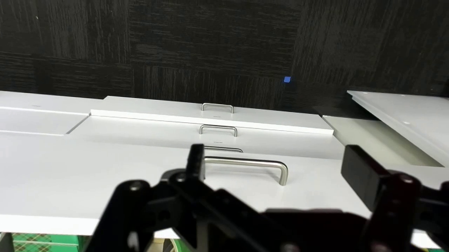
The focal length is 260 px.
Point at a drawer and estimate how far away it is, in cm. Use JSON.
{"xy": [116, 107], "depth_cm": 84.2}
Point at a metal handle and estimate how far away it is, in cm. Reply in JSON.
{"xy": [203, 126], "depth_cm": 78.0}
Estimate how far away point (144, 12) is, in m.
0.938
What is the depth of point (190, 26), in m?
0.966
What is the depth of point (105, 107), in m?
0.835
